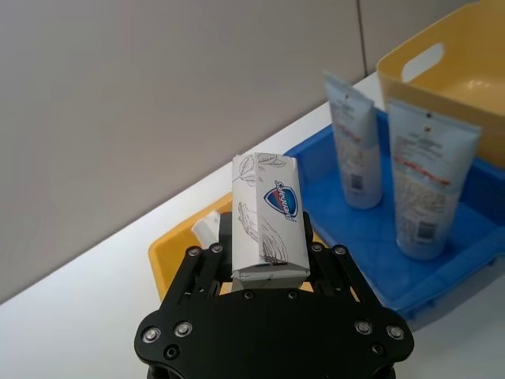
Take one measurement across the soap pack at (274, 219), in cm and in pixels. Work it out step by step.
True span ≈ 3.3 cm
Opposite edges: (232, 221), (302, 219)
Span in pixels = √((302 − 232)² + (221 − 219)²) = 70 px
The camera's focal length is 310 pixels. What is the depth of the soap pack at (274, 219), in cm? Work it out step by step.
Distance from the camera = focal length × true span / span in pixels = 310 × 3.3 / 70 = 14.6 cm
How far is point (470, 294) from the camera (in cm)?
29.8
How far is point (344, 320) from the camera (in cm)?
10.7
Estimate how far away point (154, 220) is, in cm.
52.0
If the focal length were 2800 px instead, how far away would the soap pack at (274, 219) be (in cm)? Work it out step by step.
Distance from the camera = focal length × true span / span in pixels = 2800 × 3.3 / 70 = 132.0 cm
